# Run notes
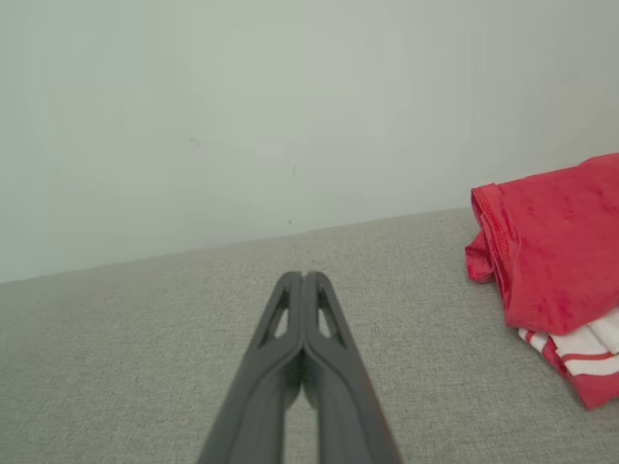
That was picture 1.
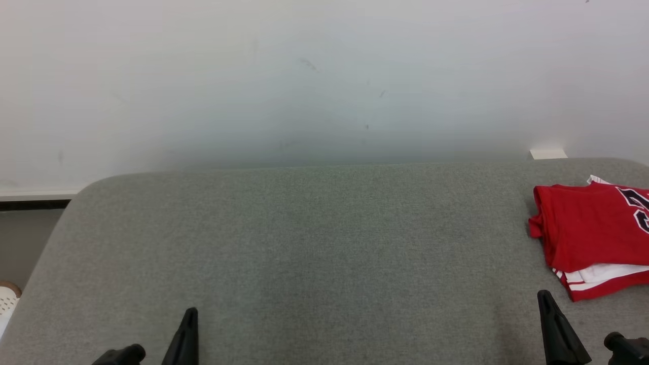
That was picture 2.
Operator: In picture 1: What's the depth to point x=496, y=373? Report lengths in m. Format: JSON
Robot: {"estimate_m": 0.227}
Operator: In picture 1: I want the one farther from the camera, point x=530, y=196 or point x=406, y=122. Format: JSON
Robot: {"estimate": "point x=406, y=122"}
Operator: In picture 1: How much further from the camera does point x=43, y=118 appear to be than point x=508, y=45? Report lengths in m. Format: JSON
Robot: {"estimate_m": 0.107}
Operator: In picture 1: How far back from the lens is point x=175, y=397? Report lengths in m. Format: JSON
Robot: {"estimate_m": 0.261}
